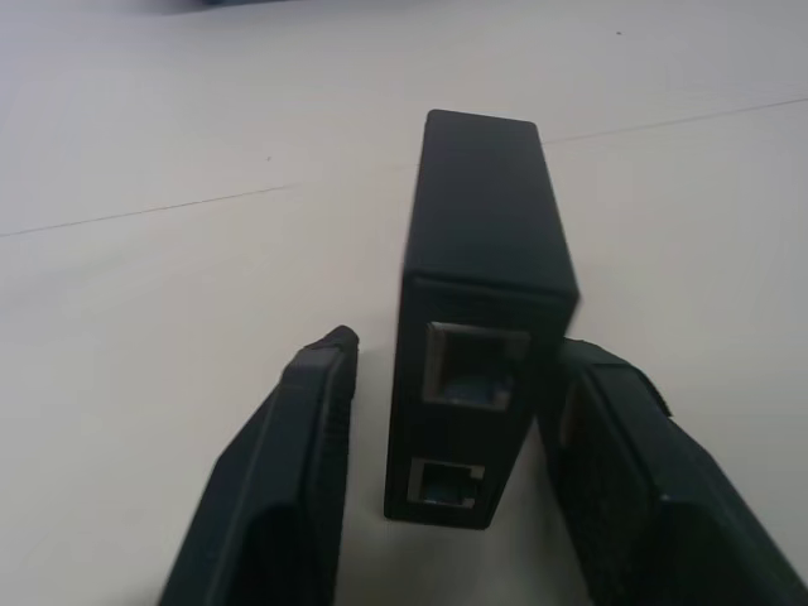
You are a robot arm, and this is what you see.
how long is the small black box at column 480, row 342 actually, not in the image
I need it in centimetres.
7.8 cm

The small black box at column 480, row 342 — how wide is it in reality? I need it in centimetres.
2.2 cm

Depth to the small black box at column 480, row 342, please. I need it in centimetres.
6.7 cm

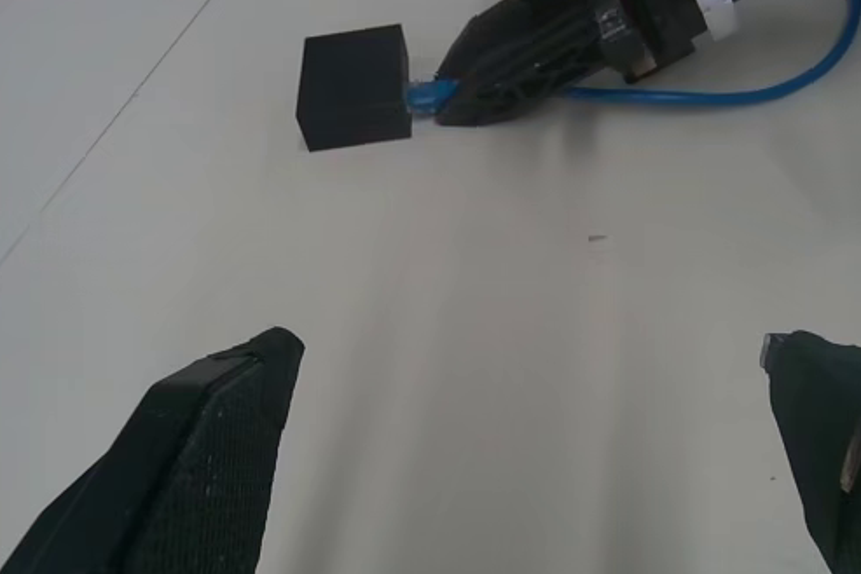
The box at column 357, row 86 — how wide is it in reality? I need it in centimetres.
4.6 cm

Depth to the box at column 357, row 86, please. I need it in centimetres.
28.0 cm

